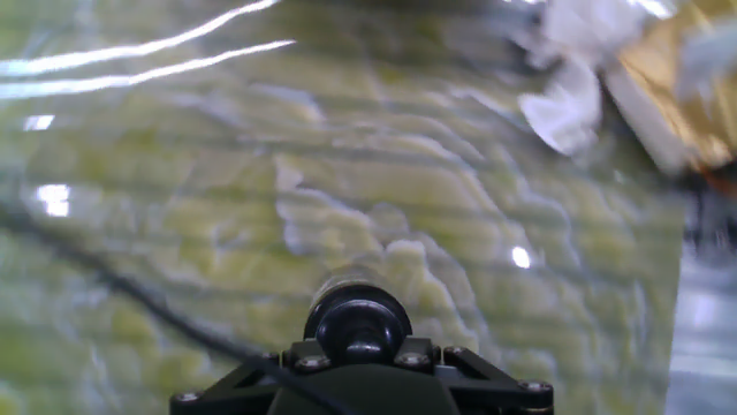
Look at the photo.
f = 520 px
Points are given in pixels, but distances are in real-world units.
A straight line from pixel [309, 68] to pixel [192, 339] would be 0.230 metres long.
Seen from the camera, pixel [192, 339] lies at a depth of 0.406 metres.
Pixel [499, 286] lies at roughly 0.421 metres from the camera.
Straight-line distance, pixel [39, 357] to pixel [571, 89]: 0.458 metres.
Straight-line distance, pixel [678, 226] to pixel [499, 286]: 0.157 metres.
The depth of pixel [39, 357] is 0.399 metres.
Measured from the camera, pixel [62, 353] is 0.400 metres away.
